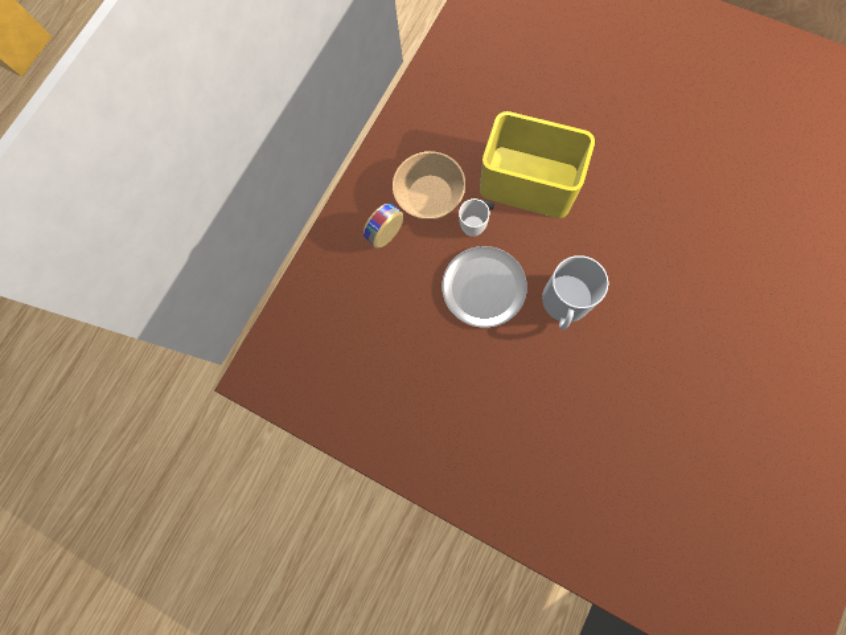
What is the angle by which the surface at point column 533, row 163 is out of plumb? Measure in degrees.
about 88°
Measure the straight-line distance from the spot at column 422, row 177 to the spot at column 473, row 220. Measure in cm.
about 14.0cm
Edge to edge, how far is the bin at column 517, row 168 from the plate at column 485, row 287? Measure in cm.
about 10.0cm
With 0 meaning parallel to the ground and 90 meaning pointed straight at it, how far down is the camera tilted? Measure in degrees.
about 77°
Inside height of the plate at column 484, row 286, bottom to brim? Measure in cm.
about 1.1cm
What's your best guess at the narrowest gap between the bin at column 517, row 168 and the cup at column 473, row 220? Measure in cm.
about 3.7cm
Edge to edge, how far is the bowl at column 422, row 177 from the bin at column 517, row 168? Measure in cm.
about 3.0cm
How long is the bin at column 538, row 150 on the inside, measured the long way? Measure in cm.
about 17.0cm
